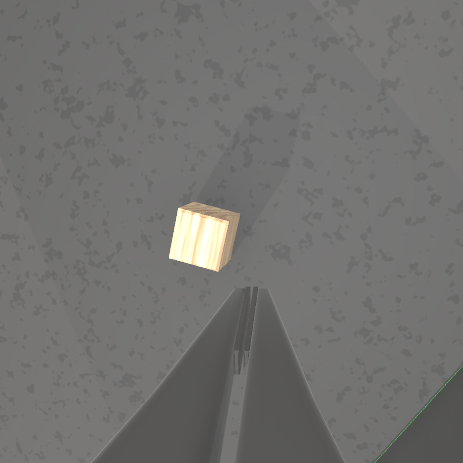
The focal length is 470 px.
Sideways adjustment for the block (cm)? 3.3cm left or so.
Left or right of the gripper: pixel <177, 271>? Confirmed: left.
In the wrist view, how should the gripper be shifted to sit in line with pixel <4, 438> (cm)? That's 18.6cm left and 18.3cm down.
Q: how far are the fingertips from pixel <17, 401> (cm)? 26.8cm, roughly.
